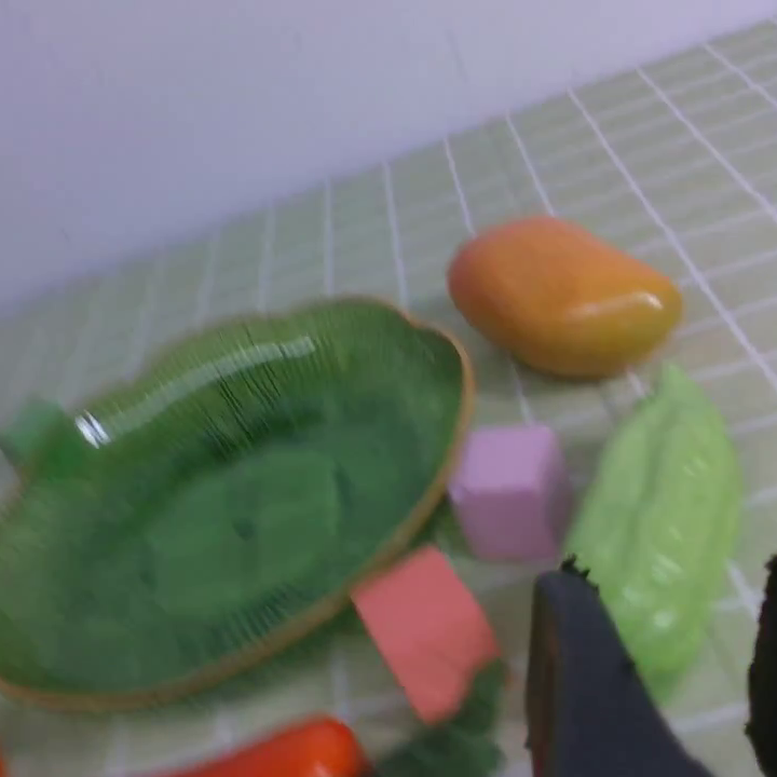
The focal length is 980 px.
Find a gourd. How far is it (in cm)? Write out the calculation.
Pixel: (662, 518)
Opposite edges: (583, 501), (730, 558)
Apparent size = sqrt((730 - 583)^2 + (558 - 501)^2) = 158 px
Actual size ≈ 4.7 cm
Depth = focal length * actual size / apparent size = 980 * 4.7 / 158 = 29.2 cm
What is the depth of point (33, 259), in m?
0.818
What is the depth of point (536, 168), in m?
0.641
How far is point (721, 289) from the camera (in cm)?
45.3
